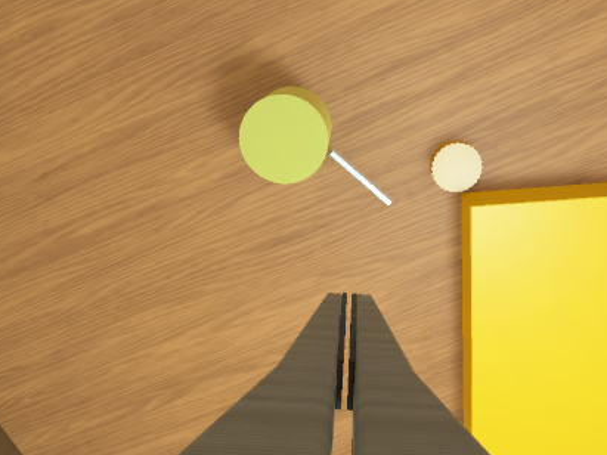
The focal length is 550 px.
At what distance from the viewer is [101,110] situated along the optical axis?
0.456 m

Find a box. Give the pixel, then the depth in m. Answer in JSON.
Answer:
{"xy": [587, 318], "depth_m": 0.437}

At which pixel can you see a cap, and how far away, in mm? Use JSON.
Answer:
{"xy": [455, 166], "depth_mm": 434}

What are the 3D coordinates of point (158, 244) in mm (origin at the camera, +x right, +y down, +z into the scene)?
(-124, 15, 490)

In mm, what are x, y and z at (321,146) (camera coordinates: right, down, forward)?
(13, -56, 383)

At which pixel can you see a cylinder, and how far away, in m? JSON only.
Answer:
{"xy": [285, 135], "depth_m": 0.383}

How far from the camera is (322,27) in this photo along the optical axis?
0.421 m

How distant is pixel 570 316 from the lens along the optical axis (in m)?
0.438

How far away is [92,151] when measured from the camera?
1.533 ft

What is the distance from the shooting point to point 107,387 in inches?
21.34

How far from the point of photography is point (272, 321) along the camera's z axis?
505 millimetres

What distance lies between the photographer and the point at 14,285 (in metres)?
0.514

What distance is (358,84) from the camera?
1.417 feet
